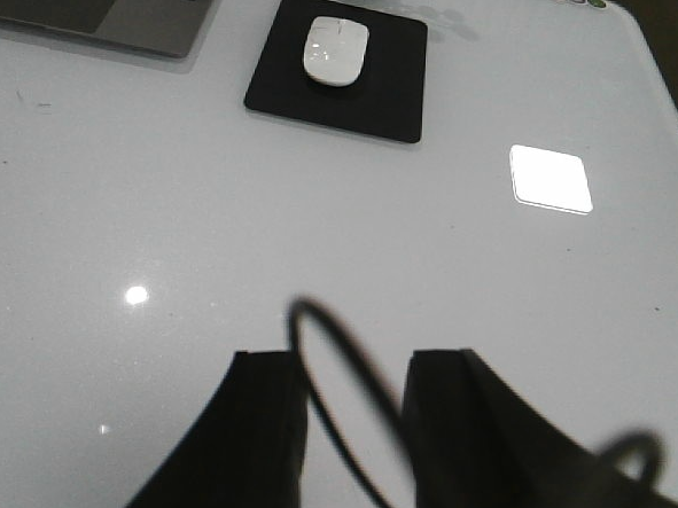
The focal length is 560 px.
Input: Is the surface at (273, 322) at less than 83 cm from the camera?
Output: Yes.
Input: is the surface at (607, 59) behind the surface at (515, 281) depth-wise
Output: Yes.
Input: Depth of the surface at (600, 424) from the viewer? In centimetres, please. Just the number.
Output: 37.4
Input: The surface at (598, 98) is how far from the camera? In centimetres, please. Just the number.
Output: 60.2
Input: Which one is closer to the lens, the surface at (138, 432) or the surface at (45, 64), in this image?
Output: surface at (138, 432)
